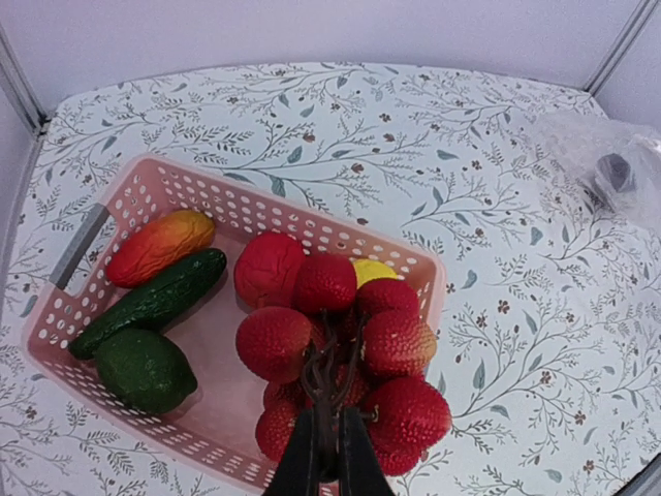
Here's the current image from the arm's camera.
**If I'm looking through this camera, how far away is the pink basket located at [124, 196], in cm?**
28.0cm.

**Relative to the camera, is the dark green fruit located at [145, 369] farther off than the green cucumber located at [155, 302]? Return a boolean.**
False

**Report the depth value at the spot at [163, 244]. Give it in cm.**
29.1cm.

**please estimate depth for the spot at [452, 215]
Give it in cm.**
40.0cm.

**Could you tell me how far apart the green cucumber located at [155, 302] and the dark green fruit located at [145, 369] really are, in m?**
0.066m.

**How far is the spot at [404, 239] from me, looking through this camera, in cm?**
37.5cm.

